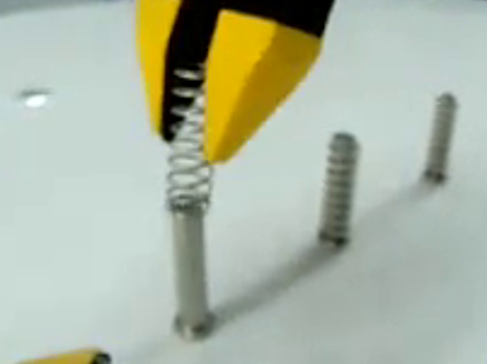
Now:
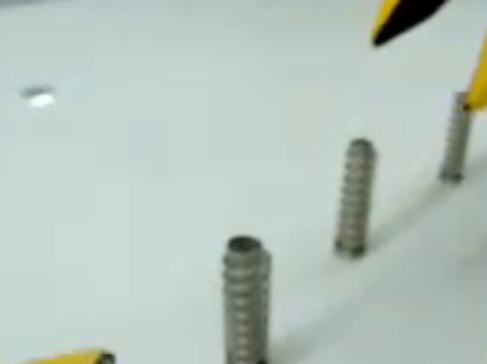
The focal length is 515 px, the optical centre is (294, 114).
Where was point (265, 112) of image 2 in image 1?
hidden
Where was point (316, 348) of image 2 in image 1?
[302, 337]
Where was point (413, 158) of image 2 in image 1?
[396, 157]
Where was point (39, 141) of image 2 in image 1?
[35, 140]
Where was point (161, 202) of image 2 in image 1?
[152, 198]
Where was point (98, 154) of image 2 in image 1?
[91, 152]
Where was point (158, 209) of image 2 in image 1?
[149, 205]
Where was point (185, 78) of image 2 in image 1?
hidden
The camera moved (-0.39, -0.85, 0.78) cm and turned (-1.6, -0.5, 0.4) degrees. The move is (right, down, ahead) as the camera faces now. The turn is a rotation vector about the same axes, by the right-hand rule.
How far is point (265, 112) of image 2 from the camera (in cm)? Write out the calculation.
Match in image 1: hidden, so can't triangulate
Estimated depth: about 41.2 cm
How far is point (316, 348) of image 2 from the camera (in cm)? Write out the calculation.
Match in image 1: (302, 337)
Lens distortion: too large to triangulate
Estimated depth: about 18.3 cm
